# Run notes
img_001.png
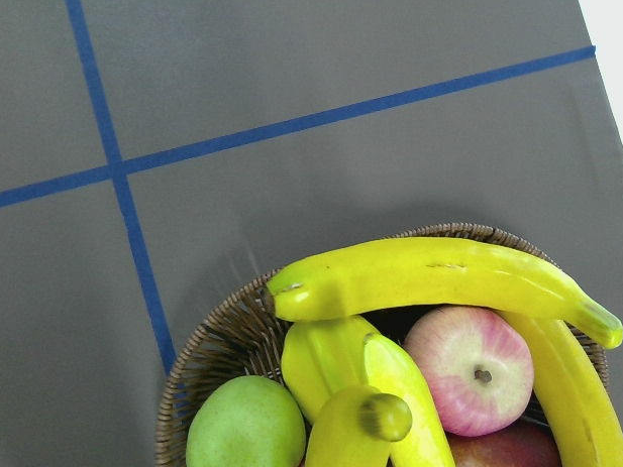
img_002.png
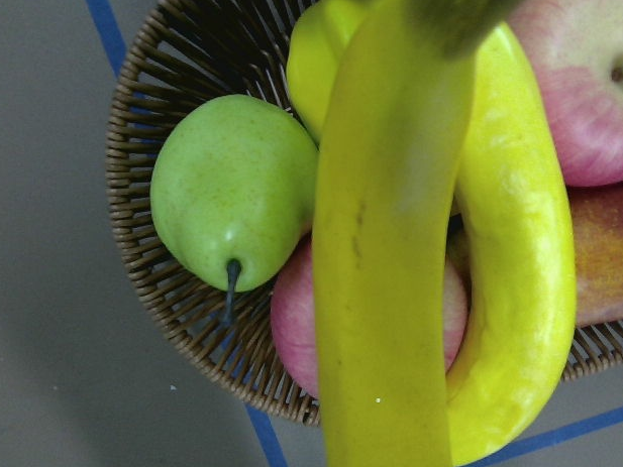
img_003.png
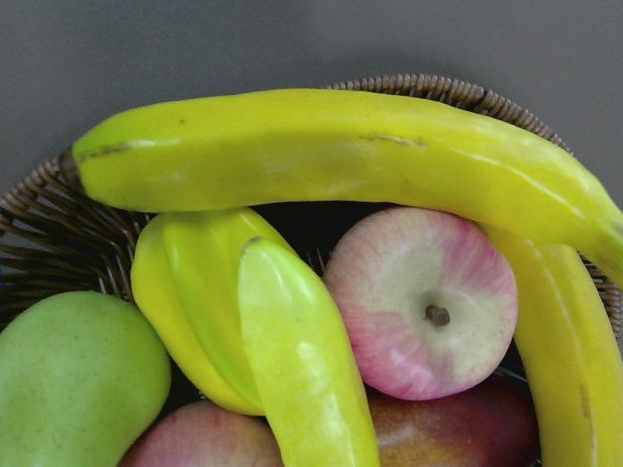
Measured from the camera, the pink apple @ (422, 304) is 178 millimetres away.
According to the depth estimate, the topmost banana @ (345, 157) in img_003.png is 164 millimetres from the camera.
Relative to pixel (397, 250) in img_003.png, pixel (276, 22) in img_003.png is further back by 54 millimetres.
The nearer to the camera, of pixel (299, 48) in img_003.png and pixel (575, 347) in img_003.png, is pixel (575, 347) in img_003.png.
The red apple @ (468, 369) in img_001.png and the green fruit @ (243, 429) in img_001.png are 134 millimetres apart.
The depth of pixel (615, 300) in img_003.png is 237 millimetres.
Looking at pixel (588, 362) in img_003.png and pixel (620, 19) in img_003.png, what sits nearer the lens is pixel (588, 362) in img_003.png.
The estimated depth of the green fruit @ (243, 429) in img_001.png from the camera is 256 millimetres.
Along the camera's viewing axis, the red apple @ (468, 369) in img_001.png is 275 millimetres out.
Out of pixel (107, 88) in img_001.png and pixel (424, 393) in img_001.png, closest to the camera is pixel (424, 393) in img_001.png.
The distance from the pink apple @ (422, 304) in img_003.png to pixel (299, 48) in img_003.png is 141 millimetres.
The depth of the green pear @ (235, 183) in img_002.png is 155 millimetres.
